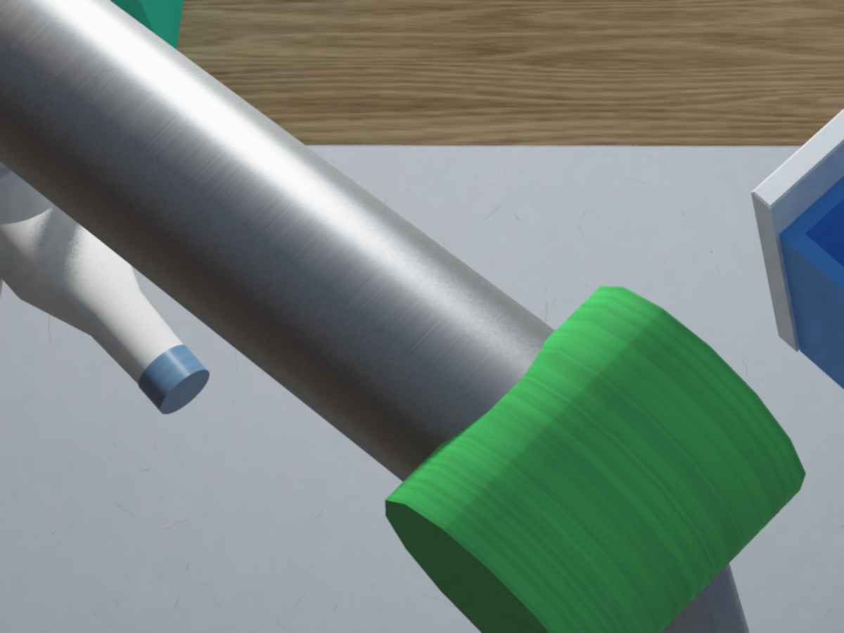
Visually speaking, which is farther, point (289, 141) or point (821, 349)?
point (821, 349)

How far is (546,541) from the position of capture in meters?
1.359

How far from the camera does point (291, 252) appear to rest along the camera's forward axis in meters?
1.462

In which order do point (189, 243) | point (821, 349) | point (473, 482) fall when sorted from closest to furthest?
point (473, 482)
point (189, 243)
point (821, 349)

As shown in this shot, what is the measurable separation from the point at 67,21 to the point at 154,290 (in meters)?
0.704

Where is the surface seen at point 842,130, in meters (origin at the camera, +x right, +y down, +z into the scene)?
(0.182, -0.080, 1.673)

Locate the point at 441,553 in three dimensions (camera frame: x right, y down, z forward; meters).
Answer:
(0.007, 0.086, 1.399)

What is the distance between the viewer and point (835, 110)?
2.913m

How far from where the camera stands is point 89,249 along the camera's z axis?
6.052ft

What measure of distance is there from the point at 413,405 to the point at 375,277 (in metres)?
0.056

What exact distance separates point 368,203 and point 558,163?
0.769 m

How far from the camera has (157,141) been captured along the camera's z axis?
4.945 ft

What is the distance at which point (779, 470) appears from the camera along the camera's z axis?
1.395m

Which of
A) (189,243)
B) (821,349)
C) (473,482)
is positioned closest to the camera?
(473,482)

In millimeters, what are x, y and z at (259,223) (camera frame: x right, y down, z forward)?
(-62, -35, 1473)

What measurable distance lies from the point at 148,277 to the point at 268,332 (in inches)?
3.05

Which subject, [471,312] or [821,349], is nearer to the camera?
[471,312]

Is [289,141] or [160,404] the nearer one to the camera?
[289,141]

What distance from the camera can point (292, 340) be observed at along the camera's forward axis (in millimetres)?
1458

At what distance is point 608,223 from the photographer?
222.1cm

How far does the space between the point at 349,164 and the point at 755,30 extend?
2.499 ft

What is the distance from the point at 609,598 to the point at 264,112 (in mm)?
1661

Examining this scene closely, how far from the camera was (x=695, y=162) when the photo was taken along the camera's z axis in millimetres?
2229
